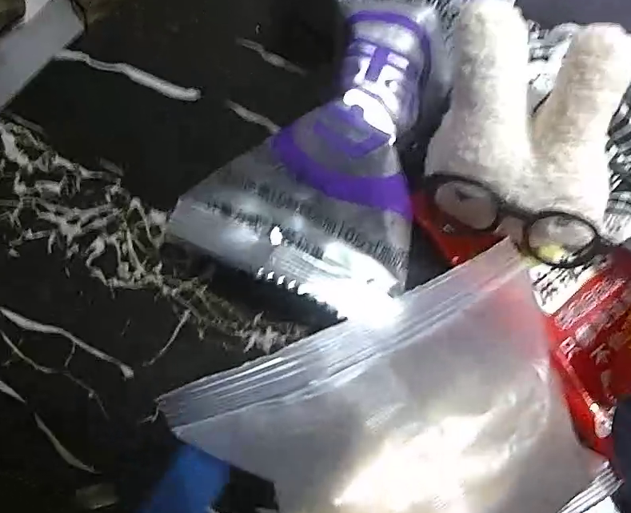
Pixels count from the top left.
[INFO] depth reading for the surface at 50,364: 5.1 inches
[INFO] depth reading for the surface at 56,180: 6.2 inches
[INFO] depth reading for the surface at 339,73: 4.5 inches
